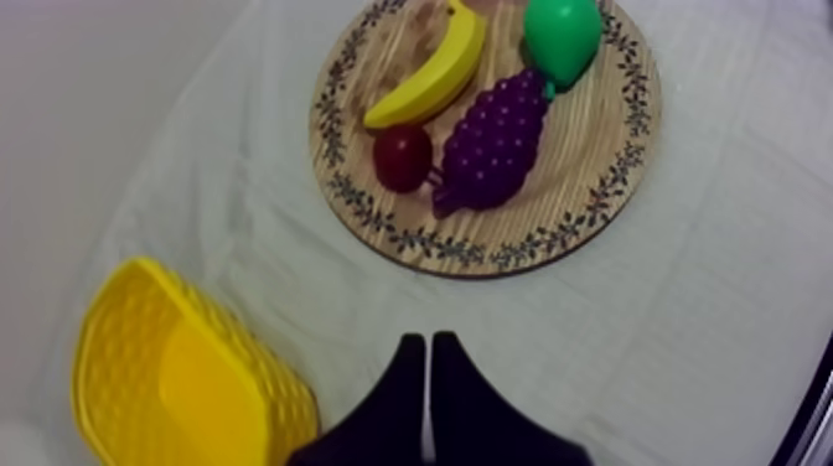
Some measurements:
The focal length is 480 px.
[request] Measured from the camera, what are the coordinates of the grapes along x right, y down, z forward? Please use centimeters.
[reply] [6.4, -7.6, 37.3]
